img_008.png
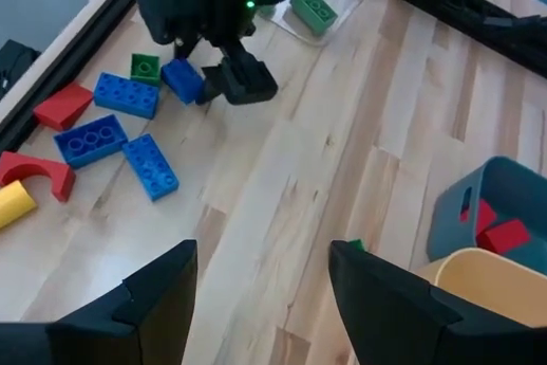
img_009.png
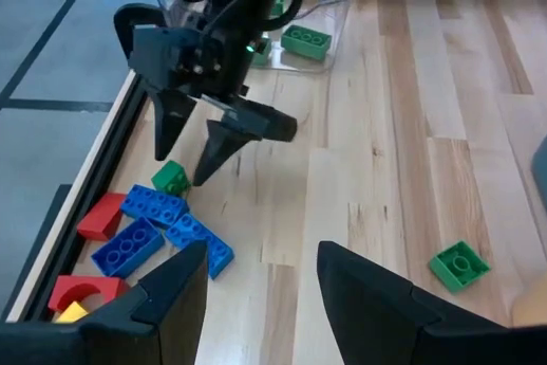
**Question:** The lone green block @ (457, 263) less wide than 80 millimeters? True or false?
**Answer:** true

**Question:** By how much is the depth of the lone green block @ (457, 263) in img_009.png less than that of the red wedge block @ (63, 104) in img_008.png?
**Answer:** 54 millimeters

